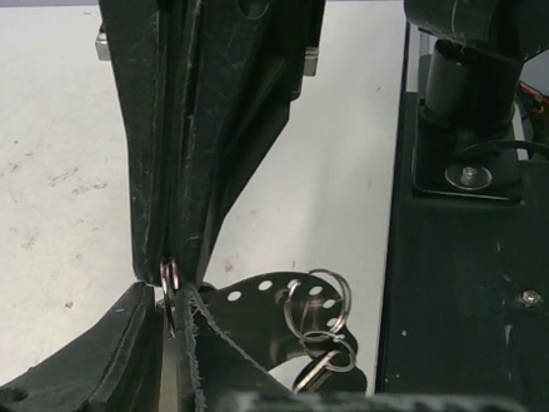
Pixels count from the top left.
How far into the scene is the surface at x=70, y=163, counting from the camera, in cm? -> 45 centimeters
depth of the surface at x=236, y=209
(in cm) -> 40 centimeters
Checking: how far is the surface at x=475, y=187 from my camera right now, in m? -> 0.40 meters
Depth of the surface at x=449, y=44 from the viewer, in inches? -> 17 inches
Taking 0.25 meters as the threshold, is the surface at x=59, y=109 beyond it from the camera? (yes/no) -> Yes
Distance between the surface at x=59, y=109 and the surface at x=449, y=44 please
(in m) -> 0.35 meters
